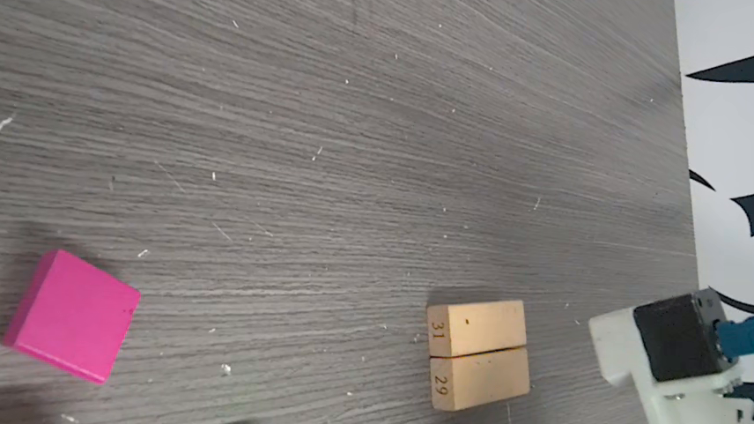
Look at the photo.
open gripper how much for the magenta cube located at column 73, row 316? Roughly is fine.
About 3 cm.
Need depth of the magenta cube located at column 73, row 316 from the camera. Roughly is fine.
About 18 cm.
